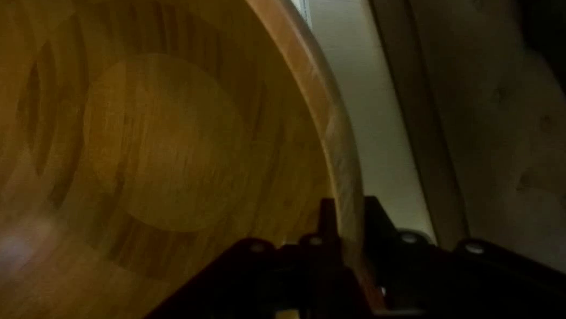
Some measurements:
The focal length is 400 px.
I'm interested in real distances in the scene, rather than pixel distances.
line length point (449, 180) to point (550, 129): 21.0 cm
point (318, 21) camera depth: 75.5 cm
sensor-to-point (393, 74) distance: 75.5 cm
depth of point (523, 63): 71.3 cm
